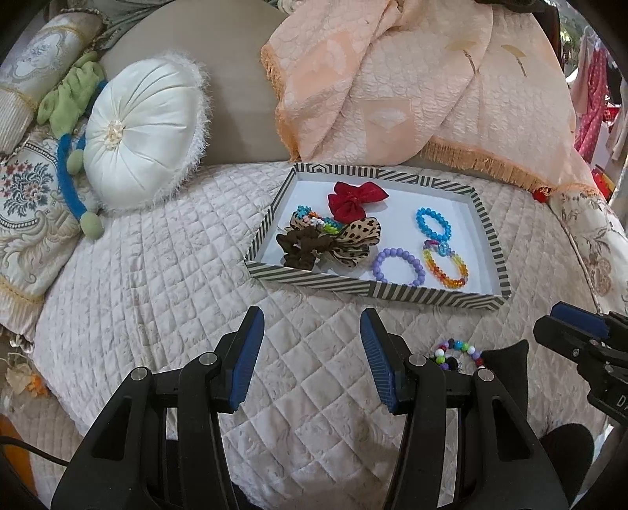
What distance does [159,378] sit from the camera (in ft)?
0.220

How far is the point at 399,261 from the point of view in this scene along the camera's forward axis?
0.298m

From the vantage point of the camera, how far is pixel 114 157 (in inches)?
14.06

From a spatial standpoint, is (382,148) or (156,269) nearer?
(156,269)

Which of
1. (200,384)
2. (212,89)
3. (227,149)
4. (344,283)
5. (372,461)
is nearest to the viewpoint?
(200,384)

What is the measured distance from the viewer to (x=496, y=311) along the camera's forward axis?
23.7cm

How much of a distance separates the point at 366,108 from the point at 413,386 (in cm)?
46.7

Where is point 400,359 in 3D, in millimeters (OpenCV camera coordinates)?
(33, 37, 78)

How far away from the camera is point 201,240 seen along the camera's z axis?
356mm

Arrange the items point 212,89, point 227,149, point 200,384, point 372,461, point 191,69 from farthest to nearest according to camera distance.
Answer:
point 227,149 > point 212,89 > point 191,69 > point 372,461 > point 200,384

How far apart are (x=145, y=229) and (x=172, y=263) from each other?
0.139m

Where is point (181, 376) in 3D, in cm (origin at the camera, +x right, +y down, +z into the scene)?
(-4.3, 4.0, 6.5)

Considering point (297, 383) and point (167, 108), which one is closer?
point (297, 383)

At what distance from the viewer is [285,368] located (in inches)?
8.78

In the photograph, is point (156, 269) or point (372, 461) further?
point (156, 269)

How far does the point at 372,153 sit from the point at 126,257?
0.505m

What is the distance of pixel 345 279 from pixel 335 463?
18.7cm

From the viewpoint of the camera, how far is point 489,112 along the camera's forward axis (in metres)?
0.317

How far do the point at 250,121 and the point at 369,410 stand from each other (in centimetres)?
56.5

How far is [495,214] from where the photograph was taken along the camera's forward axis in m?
0.350

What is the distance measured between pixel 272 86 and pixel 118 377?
0.570 metres

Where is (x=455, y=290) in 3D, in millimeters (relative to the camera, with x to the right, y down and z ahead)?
(182, 41, 263)

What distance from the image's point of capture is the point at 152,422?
1.93 inches
